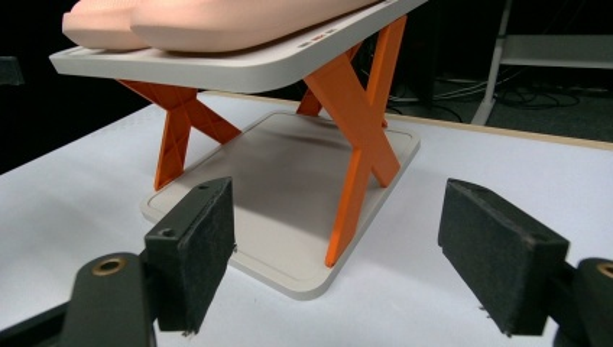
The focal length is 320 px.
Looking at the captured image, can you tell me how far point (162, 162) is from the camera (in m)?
0.365

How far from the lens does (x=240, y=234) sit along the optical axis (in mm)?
293

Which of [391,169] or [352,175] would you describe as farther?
[391,169]

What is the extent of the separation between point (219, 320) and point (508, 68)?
6.965ft

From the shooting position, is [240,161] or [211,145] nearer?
[240,161]

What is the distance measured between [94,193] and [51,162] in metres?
0.158

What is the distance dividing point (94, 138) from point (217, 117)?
11.36 inches

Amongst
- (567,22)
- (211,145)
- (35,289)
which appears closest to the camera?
(35,289)

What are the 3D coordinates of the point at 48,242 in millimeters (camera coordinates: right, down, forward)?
(-278, 74, 336)

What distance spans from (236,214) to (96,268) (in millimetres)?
259

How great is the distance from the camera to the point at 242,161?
398 mm

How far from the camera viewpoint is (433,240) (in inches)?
10.53

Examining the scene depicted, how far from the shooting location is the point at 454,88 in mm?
2055

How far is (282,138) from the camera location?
43.2 cm

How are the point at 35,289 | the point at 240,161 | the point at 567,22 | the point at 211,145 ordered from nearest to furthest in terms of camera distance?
1. the point at 35,289
2. the point at 240,161
3. the point at 211,145
4. the point at 567,22

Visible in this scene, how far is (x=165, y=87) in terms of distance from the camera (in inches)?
13.38

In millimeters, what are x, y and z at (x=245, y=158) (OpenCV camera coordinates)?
(-78, -19, 401)

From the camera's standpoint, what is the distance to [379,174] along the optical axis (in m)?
0.283

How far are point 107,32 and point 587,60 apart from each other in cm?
198.7

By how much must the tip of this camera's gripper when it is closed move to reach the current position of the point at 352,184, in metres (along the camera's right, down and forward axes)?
(0.025, 0.002, 0.123)

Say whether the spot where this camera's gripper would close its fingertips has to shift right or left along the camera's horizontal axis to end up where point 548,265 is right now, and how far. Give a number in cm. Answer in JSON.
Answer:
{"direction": "right", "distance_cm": 4.1}

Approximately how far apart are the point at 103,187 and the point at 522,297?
466mm

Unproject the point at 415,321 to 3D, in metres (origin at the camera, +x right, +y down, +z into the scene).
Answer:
(0.075, 0.101, 0.214)

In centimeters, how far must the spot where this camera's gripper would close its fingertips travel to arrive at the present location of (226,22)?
10.3

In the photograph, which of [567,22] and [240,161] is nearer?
[240,161]

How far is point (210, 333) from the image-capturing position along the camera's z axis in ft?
0.745

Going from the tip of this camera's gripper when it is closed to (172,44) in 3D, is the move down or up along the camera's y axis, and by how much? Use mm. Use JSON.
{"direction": "up", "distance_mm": 73}
